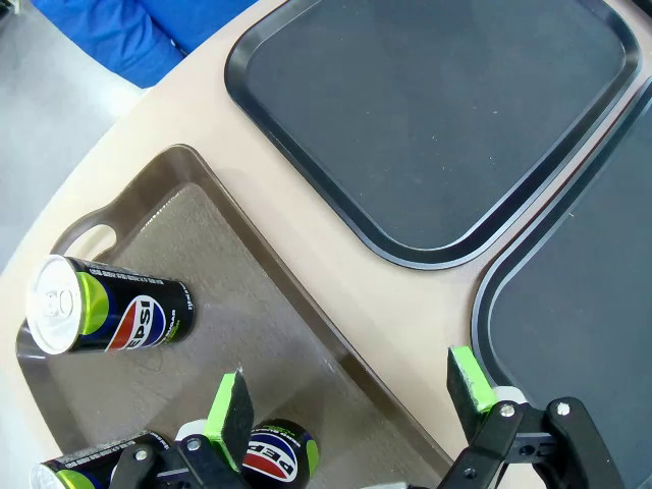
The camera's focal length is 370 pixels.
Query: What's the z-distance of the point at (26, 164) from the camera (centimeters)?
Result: approx. 123.6 centimeters
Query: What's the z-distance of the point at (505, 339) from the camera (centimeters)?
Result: approx. 22.1 centimeters
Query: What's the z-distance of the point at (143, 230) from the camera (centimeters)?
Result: approx. 27.6 centimeters
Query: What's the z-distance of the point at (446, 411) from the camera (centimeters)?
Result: approx. 22.2 centimeters
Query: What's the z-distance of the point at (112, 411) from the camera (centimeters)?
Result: approx. 26.2 centimeters
